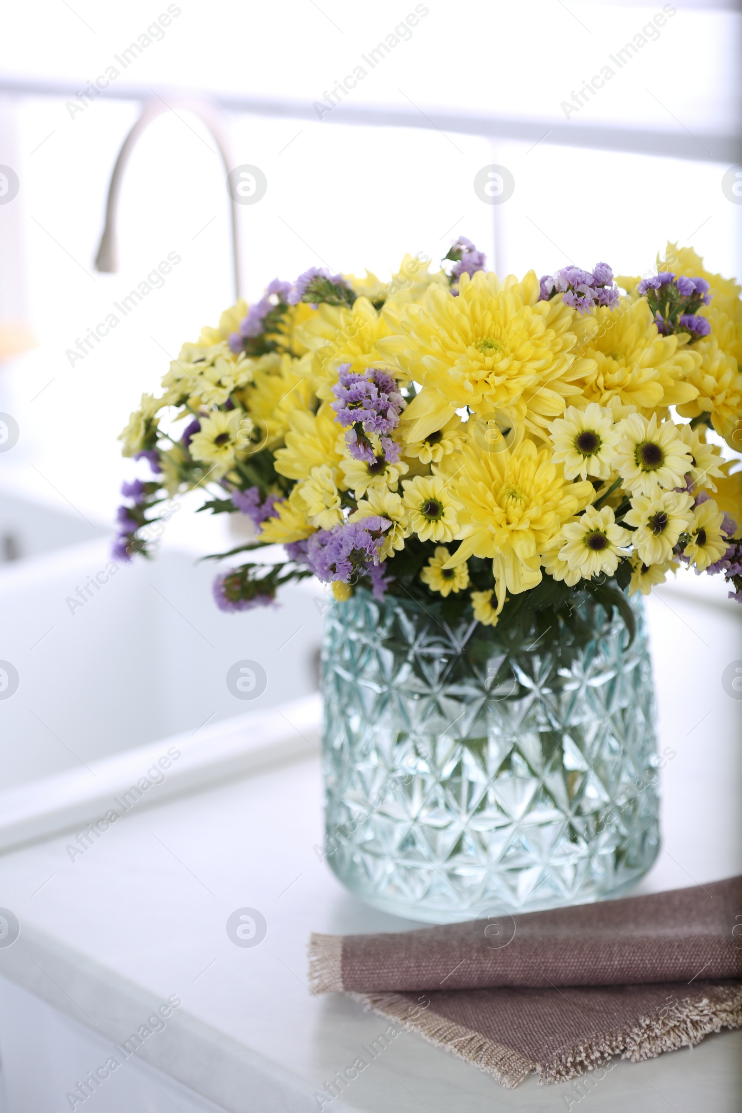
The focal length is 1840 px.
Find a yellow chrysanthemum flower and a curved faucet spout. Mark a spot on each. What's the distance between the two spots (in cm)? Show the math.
Yellow chrysanthemum flower: at (485, 354), depth ≈ 83.1 cm
Curved faucet spout: at (120, 166), depth ≈ 146.9 cm
Gap across the image ≈ 33.5 cm
Depth gap = 146.9 - 83.1 = 63.8 cm
Total distance = √(gap across the image² + depth gap²) = √(33.5² + 63.8²) = 72.1 cm
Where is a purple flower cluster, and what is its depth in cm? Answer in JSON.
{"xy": [368, 411], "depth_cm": 84.5}
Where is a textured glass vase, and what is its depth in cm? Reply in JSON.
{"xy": [486, 760], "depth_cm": 93.6}
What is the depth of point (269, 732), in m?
1.217
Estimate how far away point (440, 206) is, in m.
2.010
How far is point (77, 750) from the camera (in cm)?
161.8
